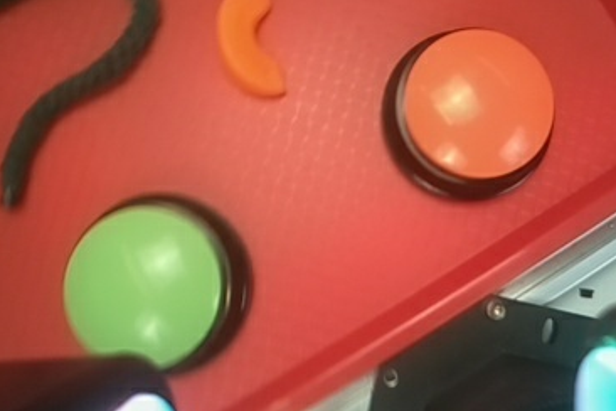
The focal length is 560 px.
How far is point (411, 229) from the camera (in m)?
0.275
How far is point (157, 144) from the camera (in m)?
0.273
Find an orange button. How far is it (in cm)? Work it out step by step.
Position in the image: (475, 108)
Opposite edges: (401, 104), (552, 104)
Span in pixels = 552 − 401 = 151 px
Real span ≈ 6.9 cm
Distance from the camera = focal length × real span ÷ span in pixels = 560 × 6.9 ÷ 151 = 25.6 cm
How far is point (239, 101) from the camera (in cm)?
27.8
